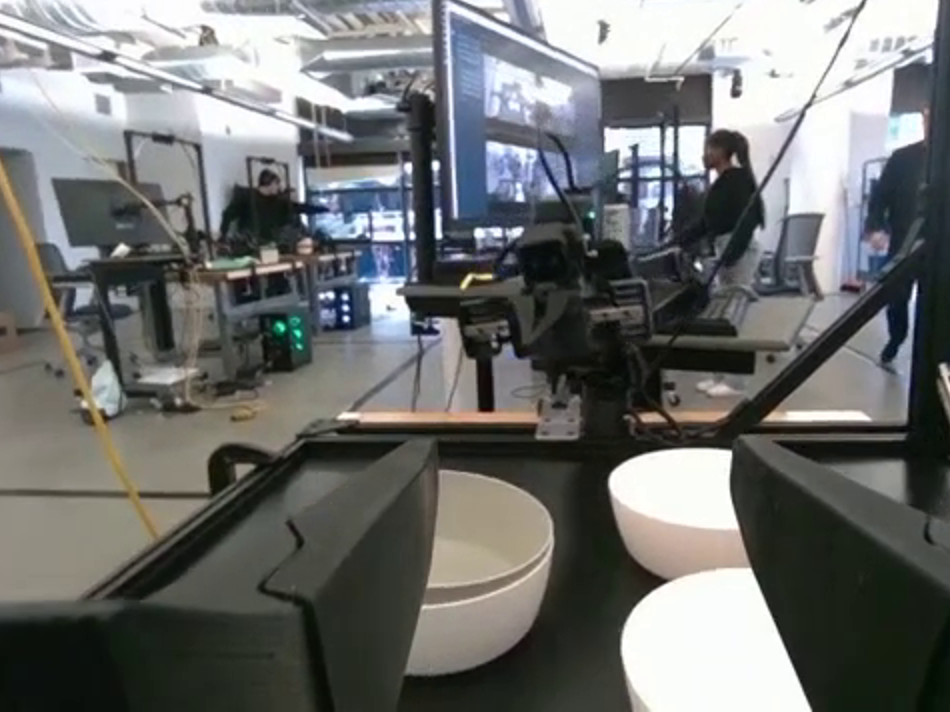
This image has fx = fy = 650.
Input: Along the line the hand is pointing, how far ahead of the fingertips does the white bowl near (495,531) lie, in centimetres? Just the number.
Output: 32
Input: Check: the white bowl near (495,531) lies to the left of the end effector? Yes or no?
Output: Yes.
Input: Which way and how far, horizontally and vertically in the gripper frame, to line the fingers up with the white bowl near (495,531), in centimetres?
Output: left 4, then down 24
